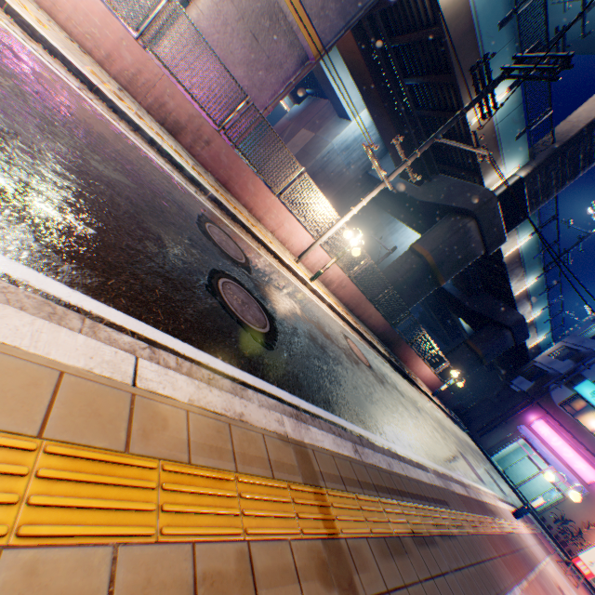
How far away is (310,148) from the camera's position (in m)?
22.0

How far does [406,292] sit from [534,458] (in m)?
21.2

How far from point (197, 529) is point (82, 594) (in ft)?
1.59

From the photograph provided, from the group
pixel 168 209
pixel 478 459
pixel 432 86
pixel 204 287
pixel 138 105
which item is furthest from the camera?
pixel 478 459

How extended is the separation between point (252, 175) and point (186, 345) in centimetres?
790

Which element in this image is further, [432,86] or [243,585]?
[432,86]

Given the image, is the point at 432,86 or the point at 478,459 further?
the point at 478,459

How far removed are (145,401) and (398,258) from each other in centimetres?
1734

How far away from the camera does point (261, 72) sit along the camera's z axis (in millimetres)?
9180

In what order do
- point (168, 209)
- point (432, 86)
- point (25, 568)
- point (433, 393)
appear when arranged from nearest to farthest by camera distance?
point (25, 568)
point (168, 209)
point (432, 86)
point (433, 393)

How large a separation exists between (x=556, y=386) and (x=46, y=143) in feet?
107

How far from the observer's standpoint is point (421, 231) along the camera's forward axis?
1934 centimetres

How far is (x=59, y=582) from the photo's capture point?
915mm

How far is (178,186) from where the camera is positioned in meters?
6.10

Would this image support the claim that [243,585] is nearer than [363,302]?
Yes

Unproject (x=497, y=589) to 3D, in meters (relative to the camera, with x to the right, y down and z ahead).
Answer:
(2.70, 3.94, 4.01)

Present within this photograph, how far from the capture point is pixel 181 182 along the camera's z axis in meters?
6.50

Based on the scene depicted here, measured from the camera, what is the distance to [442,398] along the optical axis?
2409 centimetres

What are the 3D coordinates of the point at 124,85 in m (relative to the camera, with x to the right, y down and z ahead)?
(-4.16, -5.07, 7.14)

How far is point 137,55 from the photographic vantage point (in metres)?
6.90

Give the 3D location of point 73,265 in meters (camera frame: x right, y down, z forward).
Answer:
(-1.65, -0.24, 2.20)

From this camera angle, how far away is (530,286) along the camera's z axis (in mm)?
22750

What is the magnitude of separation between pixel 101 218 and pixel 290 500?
3.02 m
